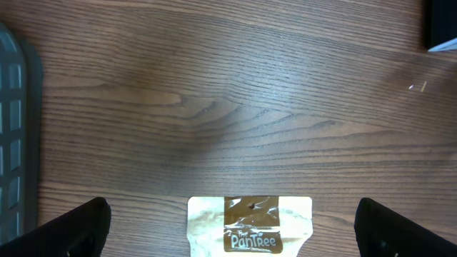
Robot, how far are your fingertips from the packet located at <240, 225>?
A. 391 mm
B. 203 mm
B

